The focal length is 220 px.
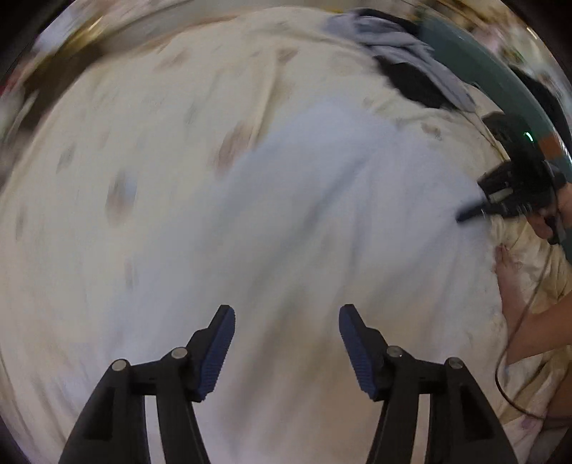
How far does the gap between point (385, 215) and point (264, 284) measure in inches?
5.07

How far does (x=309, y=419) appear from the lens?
145 millimetres

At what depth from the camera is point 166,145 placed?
18.9cm

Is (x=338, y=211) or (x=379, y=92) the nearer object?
(x=338, y=211)

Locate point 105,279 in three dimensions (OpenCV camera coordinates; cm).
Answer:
(-16.7, 2.9, 15.2)

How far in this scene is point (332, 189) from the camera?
0.639 feet

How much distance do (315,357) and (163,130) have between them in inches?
10.78

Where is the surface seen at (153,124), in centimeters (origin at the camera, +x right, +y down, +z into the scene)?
(-15.4, -14.5, 19.2)

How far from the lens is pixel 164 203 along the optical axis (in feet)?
0.573

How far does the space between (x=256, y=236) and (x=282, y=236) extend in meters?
0.021

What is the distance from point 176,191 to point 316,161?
136mm

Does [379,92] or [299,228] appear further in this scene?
[379,92]

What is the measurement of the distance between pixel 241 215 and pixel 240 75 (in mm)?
215

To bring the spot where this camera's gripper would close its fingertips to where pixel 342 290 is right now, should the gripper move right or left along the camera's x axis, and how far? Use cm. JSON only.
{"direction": "right", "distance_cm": 4.6}

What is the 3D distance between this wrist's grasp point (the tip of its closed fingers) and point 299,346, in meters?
0.052

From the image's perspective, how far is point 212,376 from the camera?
2.99 inches

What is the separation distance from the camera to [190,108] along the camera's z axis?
203 mm

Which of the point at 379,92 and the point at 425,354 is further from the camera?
the point at 379,92

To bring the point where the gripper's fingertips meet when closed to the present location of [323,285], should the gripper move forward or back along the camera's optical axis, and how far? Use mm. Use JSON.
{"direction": "forward", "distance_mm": 42}

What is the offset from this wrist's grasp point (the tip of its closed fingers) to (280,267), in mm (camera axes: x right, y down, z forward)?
(-4, -20, 41)

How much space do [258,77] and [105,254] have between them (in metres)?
0.280

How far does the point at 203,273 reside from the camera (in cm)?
16.3

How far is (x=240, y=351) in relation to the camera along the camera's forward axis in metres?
0.155

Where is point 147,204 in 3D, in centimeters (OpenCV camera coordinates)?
(-12.9, -4.1, 17.3)

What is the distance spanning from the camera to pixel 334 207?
18.9cm
